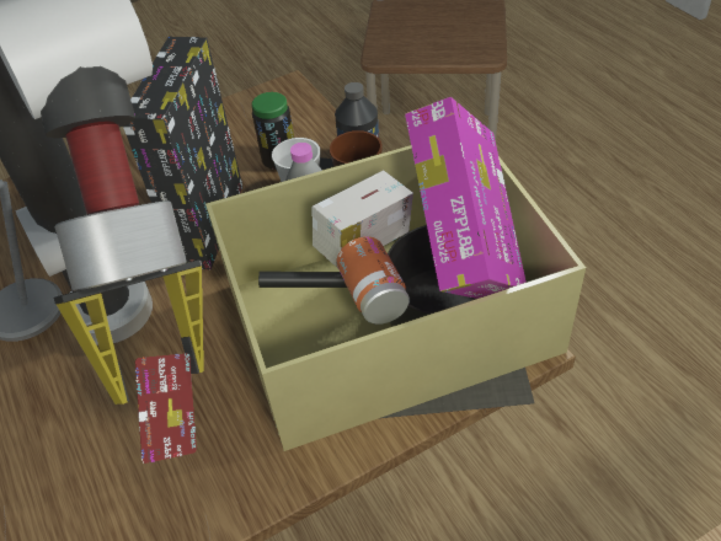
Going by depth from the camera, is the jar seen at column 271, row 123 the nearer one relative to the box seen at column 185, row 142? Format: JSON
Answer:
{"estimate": false}
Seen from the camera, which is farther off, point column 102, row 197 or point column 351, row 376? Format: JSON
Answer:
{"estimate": "point column 351, row 376"}
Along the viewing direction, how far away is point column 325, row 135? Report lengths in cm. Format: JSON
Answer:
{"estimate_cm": 138.8}
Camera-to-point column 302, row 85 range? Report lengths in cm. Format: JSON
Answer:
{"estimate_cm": 150.1}
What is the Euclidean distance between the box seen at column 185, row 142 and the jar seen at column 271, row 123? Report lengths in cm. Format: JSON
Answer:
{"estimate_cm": 23.7}
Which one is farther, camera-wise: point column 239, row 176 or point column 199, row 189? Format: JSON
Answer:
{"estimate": "point column 239, row 176"}
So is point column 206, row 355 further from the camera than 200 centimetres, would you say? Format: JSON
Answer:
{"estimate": false}
